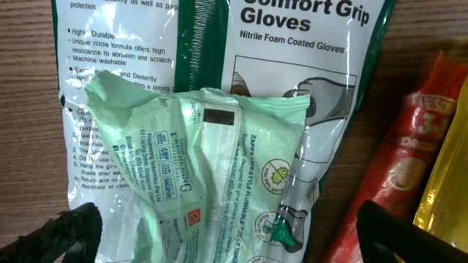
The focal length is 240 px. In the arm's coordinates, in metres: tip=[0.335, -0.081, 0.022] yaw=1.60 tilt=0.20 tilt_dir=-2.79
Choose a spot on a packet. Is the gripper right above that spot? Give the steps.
Packet: pixel (413, 139)
Spot straight below the gripper: (232, 215)
Gap right in the picture ≈ 0.082 m
Gap up in the picture ≈ 0.027 m
Picture right, in the arm's axes = (cos(yaw), sin(yaw)) = (cos(1.60), sin(1.60)) = (-0.029, 1.000)
Picture up, in the arm's axes = (-sin(yaw), cos(yaw)) = (-1.000, -0.029)
Move = gap right * picture right + gap up * picture up = 0.082 * (-0.029, 1.000) + 0.027 * (-1.000, -0.029) = (-0.029, 0.081) m
Goal = tip + move = (0.335, -0.081) + (-0.029, 0.081) = (0.306, 0.000) m
Length of the move = sqrt((-0.029)^2 + 0.081^2) = 0.086 m
Lined up (within 0.02 m)? 0.086 >= 0.02, so no
